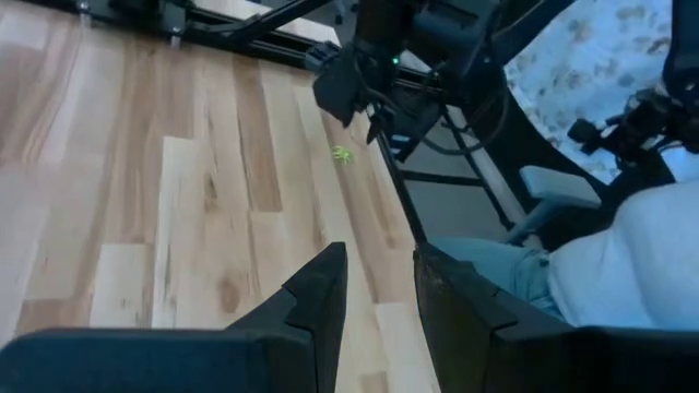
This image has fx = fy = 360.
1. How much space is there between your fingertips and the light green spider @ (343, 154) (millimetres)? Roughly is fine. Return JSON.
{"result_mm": 435}
